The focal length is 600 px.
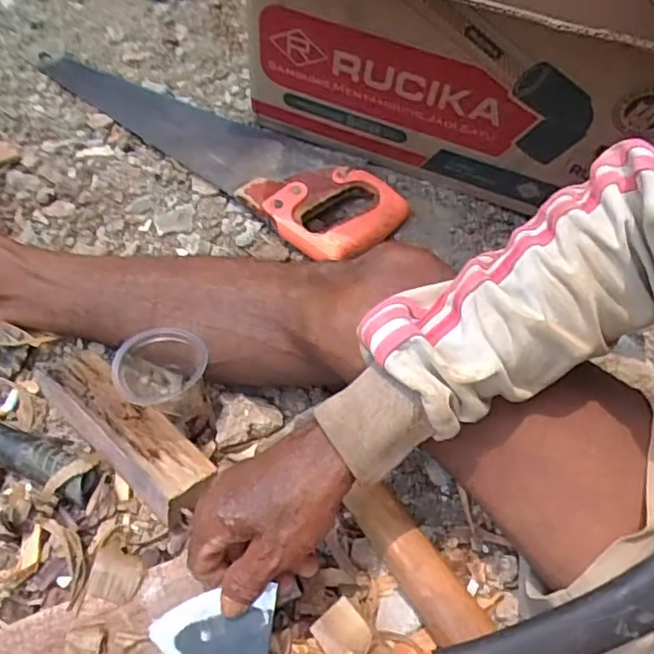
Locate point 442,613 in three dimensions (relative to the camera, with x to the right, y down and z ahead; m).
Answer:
(0.082, 0.203, 0.427)

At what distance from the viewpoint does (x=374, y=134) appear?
0.634m

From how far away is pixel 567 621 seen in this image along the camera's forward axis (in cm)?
36.6

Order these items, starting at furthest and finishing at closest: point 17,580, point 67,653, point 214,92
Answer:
point 214,92 → point 17,580 → point 67,653

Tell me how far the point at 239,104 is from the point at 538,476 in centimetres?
52.6

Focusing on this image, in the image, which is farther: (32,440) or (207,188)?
(207,188)

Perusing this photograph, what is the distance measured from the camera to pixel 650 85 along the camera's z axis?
0.508 metres

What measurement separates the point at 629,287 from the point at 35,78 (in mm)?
662

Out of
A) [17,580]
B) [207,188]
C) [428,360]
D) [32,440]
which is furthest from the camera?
[207,188]

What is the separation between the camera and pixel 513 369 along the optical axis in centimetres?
36.0

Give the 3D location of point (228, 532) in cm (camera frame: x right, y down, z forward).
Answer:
(-5.8, 12.1, 35.3)

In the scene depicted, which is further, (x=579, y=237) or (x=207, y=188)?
(x=207, y=188)

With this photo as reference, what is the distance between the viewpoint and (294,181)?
61.7cm

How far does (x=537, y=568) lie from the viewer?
1.341 feet

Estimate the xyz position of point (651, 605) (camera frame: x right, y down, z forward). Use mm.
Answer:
(192, 165, 357)

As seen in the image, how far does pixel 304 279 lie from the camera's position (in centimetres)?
46.8

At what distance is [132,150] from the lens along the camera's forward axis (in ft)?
2.153

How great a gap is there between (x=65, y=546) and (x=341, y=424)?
24.0 centimetres

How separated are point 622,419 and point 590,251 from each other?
138 mm

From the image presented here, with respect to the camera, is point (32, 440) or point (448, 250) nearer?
point (32, 440)

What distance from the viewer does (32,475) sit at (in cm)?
45.5

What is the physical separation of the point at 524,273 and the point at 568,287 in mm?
25

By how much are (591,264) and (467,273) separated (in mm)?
69
